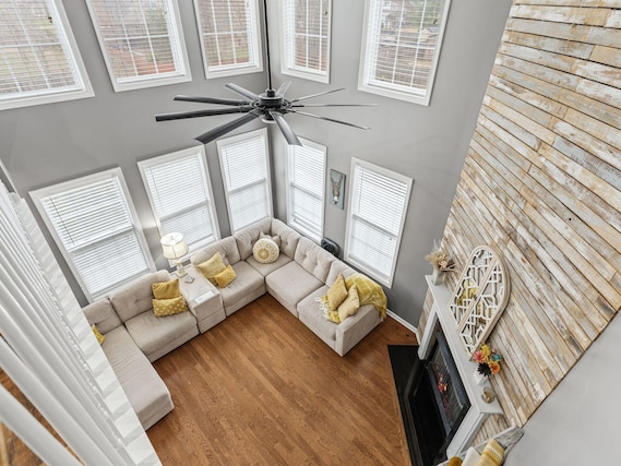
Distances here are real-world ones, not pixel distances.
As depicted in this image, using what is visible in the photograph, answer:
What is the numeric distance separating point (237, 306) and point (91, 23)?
4231mm

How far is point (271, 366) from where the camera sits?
5.07m

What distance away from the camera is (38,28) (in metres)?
3.88

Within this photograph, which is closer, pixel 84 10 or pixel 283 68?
pixel 84 10

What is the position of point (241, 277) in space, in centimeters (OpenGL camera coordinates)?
(-116, -76, -608)

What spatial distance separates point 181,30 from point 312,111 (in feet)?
6.86

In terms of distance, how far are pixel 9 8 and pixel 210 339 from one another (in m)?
4.58

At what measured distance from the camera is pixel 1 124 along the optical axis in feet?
12.7

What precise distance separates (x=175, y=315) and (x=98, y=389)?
3.67 m

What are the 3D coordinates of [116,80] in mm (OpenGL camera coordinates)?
(-2394, 1884, -4433)

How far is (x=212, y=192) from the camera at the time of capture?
6085 mm

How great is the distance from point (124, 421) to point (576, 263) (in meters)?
2.76

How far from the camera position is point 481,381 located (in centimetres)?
312

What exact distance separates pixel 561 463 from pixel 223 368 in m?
4.06

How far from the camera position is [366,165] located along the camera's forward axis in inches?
200

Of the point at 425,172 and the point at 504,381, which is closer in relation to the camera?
the point at 504,381

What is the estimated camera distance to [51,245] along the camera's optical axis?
4674mm

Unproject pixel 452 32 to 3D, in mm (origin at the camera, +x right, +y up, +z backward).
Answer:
(1453, 2054, -3638)

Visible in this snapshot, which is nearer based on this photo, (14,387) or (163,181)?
(14,387)

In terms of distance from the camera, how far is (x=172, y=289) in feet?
17.7

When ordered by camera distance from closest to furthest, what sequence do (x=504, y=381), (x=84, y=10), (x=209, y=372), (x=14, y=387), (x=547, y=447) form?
1. (x=14, y=387)
2. (x=547, y=447)
3. (x=504, y=381)
4. (x=84, y=10)
5. (x=209, y=372)

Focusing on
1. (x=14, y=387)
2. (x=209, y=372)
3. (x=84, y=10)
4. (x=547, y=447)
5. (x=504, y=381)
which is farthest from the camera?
(x=209, y=372)

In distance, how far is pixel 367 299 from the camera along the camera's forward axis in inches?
208
